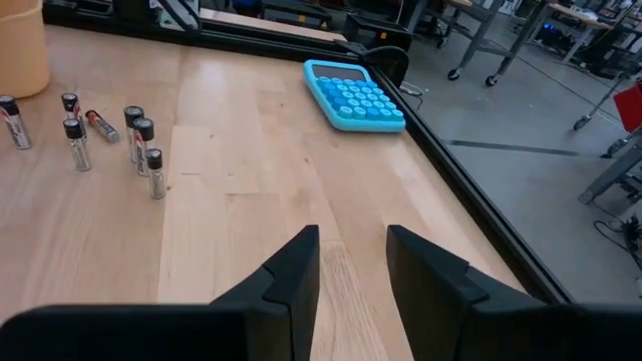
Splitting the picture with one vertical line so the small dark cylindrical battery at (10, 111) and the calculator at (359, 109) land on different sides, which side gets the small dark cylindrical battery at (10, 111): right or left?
left

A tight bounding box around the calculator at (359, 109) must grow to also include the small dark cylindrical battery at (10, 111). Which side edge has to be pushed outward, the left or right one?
left

